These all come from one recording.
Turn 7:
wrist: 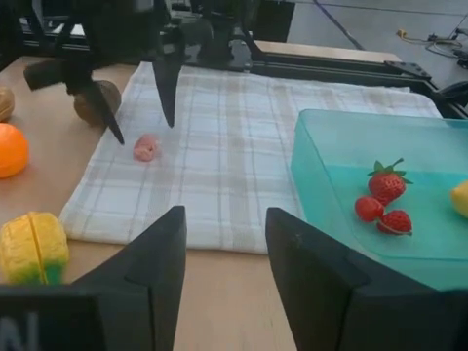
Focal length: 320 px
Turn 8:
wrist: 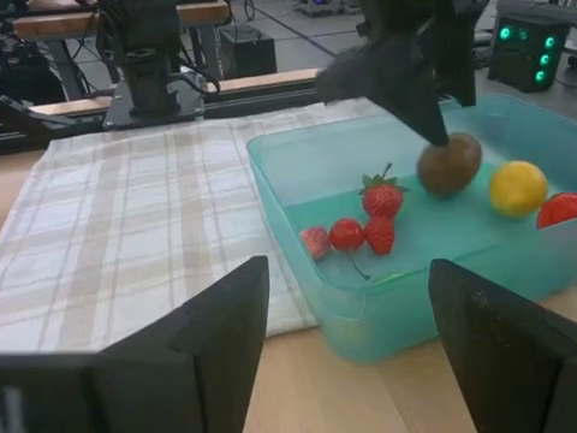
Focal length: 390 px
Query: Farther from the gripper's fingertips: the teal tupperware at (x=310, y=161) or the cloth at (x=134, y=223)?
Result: cloth
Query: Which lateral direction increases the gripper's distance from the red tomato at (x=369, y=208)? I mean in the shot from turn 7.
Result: left
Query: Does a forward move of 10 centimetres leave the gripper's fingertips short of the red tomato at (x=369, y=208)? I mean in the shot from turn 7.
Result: yes
